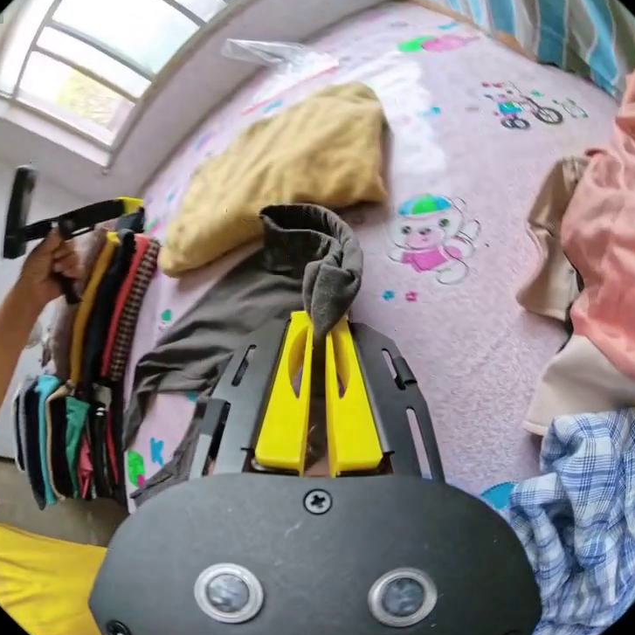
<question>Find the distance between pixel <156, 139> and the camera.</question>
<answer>157.3 cm</answer>
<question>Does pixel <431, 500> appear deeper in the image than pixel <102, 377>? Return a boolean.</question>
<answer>false</answer>
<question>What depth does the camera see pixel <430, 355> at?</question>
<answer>30.5 cm</answer>
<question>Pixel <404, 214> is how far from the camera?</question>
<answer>37.4 cm</answer>
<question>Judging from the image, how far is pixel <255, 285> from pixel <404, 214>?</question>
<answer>33.1 cm</answer>
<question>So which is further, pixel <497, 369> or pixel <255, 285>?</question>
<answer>pixel <255, 285></answer>
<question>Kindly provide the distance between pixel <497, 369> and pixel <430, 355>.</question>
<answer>9.0 cm</answer>
